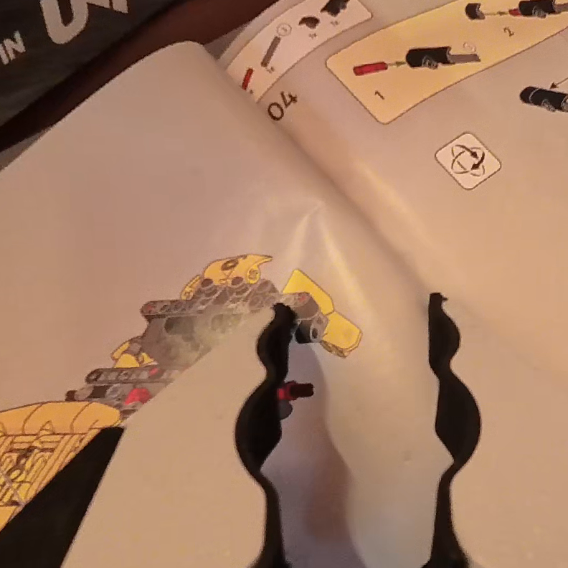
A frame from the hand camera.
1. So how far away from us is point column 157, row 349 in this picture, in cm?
15.4 centimeters.
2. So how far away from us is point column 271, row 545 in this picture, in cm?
7.1 centimeters.
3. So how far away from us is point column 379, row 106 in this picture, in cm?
18.6 centimeters.
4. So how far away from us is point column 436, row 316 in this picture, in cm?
12.8 centimeters.
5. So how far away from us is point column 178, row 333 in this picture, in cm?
15.4 centimeters.
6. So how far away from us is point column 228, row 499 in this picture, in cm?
7.8 centimeters.
